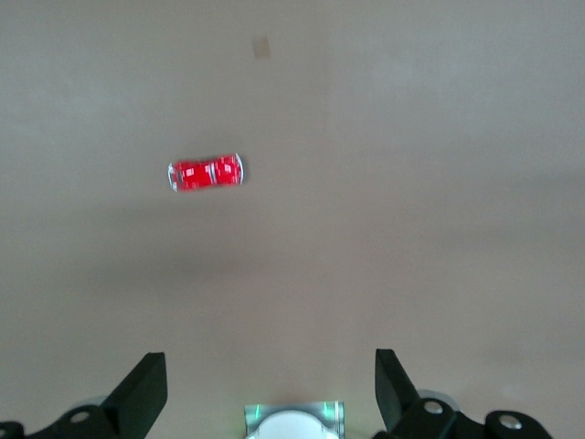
1. Out of the spot at pixel (218, 82) and the spot at pixel (79, 265), which is closer in?
spot at pixel (218, 82)
2. How far away does the spot at pixel (261, 390) sit from the point where this was shot? Report lengths in cm. Leave out the unit.
68.6
3. Need depth of the spot at pixel (514, 237) from the camera. Report lengths in cm. Leave out the unit.
59.5
4. Please report the distance between the lens and the spot at pixel (41, 361). Report lengths in cm. Leave out the unit.
66.7
5. Determine the distance from the spot at pixel (261, 390) to the spot at pixel (41, 361). Report lengths in cm. Leave out the unit.
42.2
6. Let me know the depth of the spot at pixel (335, 257). Report lengths in cm. Leave out the unit.
60.8
7. dist the spot at pixel (218, 82) to the spot at pixel (335, 257)? Report lengths in cm. Leave out the unit.
33.5
